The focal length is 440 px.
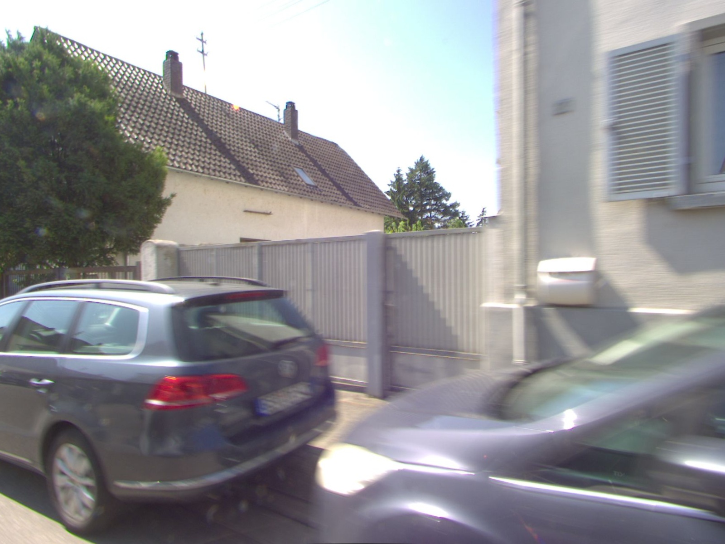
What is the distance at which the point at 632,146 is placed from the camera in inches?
142

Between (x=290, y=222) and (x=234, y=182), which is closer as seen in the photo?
(x=234, y=182)

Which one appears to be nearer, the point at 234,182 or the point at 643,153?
the point at 643,153

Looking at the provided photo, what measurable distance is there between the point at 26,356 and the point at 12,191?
26.3ft

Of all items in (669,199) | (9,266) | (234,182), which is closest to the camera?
(669,199)

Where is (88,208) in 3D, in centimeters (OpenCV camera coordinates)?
(-567, -126, 918)

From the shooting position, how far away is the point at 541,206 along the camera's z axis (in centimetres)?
409

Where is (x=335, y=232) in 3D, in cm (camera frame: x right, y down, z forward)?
(-120, -168, 1966)

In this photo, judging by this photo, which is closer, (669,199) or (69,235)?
(669,199)

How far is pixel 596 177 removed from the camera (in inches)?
151

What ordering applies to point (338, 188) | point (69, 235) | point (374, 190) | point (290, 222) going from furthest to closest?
1. point (374, 190)
2. point (338, 188)
3. point (290, 222)
4. point (69, 235)

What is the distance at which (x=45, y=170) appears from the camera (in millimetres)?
8643

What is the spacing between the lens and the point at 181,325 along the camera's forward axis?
2.59 metres

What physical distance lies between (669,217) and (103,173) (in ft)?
33.6

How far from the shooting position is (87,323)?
301 centimetres

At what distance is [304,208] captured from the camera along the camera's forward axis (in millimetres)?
18006

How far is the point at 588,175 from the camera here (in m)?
3.88

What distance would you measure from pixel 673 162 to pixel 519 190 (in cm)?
117

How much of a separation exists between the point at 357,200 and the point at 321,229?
297cm

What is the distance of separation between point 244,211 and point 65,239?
6.76 meters

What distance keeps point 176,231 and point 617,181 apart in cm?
1233

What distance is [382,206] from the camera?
2278cm

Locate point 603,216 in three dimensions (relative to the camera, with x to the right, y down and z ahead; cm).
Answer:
(204, -45, 380)
